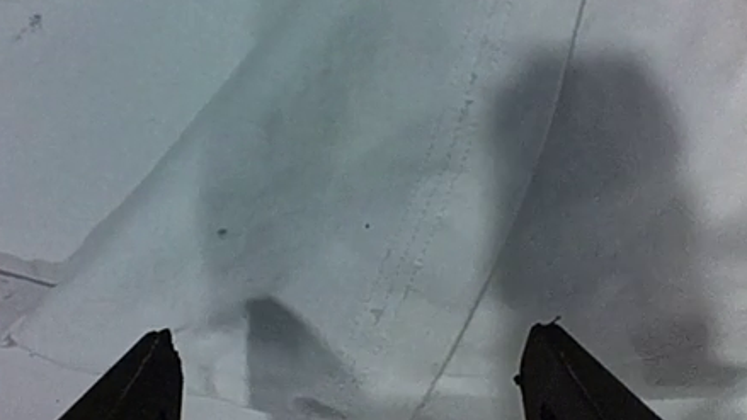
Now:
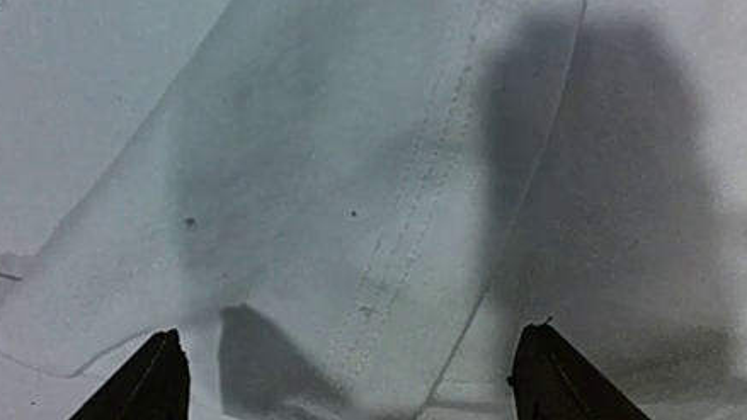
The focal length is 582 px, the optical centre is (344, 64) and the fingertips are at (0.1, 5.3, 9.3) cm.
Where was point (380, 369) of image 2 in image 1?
[387, 365]
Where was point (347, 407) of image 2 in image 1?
[357, 399]
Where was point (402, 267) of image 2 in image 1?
[409, 273]
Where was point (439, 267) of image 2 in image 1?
[442, 274]
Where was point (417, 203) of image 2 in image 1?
[423, 217]
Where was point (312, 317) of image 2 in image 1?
[328, 317]
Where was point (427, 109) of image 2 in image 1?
[434, 136]
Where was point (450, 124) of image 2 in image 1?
[453, 150]
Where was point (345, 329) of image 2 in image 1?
[357, 328]
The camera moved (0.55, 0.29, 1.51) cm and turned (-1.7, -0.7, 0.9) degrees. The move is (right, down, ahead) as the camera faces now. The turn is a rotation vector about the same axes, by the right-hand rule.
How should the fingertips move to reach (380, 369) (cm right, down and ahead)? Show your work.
Same point in image 1: (387, 365)
Lens distortion: too large to triangulate
Depth ≈ 10.4 cm
Right of the camera ≈ 0.7 cm
Down from the camera ≈ 6.0 cm
From the fingertips = (right, down, depth) − fingertips = (0.7, 6.0, 10.4) − (0.1, 5.3, 9.3) = (0.6, 0.7, 1.1) cm
Between the fingers? maybe
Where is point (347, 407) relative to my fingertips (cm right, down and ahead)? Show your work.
Same point in image 1: (357, 399)
Lens distortion: significant, but it mostly cancels in the depth
Without the rotation = (357, 399) rotated by (1.7, 0.7, -0.9) degrees = (369, 376)
Shift in y = 376 − 407 = -31 px
Pixels from centre = 376 − 64 = 312 px
Depth = (focal length × move down − pixels from centre × move ahead) / shift = (582 × 0.29 − 312 × 1.51) / (-31) = (168.78 − 471.12) / (-31) = -302.34 / (-31) = 9.8 cm
Right of the camera ≈ 0.1 cm
Down from the camera ≈ 6.5 cm
From the fingertips = (right, down, depth) − fingertips = (0.1, 6.5, 9.8) − (0.1, 5.3, 9.3) = (0.0, 1.2, 0.5) cm
Between the fingers? maybe
